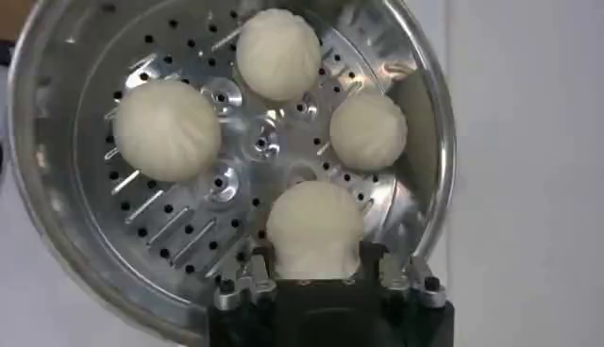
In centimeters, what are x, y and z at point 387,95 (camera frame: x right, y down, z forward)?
(8.1, -8.0, 30.0)

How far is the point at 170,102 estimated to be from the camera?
8.20 inches

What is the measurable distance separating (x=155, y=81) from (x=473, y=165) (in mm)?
508

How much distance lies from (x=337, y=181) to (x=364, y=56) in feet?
0.411

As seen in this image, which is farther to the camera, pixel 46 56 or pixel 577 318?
pixel 577 318

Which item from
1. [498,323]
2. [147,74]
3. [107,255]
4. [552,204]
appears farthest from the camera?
[552,204]

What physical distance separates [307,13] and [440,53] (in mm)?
356

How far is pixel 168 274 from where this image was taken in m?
0.234

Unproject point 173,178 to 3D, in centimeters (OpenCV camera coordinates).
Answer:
(-9.3, 0.0, 21.8)

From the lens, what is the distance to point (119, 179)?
232mm

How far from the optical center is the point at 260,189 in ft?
0.873

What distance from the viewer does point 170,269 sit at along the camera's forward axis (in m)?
0.235

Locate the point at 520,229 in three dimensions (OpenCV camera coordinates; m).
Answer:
(0.379, 0.090, 0.534)

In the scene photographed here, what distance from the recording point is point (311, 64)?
258 mm

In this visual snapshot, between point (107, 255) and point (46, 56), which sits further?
point (107, 255)

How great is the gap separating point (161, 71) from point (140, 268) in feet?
0.520

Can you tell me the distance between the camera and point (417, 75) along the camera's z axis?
265mm

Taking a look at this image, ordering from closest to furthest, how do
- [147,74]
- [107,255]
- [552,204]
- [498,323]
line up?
[107,255] < [147,74] < [498,323] < [552,204]

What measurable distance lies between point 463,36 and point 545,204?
1.124 feet

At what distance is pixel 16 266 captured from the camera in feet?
1.063

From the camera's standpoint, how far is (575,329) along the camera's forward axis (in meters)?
0.536

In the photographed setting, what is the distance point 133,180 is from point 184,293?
95 mm

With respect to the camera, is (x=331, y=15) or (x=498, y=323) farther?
(x=498, y=323)
